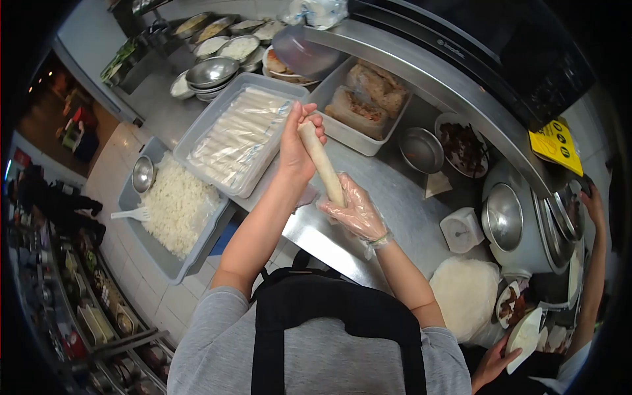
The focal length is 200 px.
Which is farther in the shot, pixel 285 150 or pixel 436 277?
pixel 436 277

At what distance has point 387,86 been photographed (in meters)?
0.539

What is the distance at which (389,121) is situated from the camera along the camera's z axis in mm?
579

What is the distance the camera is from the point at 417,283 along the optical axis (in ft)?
1.018

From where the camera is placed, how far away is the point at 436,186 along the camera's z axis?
0.522 meters

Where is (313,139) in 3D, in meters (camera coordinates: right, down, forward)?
(-0.005, -0.102, 0.300)

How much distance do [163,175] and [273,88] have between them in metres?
0.600

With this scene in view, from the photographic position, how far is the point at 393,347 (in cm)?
18.2

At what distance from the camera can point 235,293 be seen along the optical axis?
0.249 meters

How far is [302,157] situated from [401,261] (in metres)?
0.240

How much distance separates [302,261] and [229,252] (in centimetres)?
96.6

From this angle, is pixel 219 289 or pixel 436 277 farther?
pixel 436 277

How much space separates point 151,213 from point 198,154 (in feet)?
1.536

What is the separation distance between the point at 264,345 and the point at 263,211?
190mm

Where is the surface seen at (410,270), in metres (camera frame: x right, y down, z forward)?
(0.169, 0.116, 0.322)

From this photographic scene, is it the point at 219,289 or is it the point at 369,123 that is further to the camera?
the point at 369,123

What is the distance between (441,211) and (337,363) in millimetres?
520

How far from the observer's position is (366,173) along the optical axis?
54.4 centimetres

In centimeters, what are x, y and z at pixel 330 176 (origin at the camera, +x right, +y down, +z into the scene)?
(2.3, -4.6, 32.4)

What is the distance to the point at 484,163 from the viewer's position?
52.1cm

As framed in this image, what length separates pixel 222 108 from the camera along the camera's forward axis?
526 mm
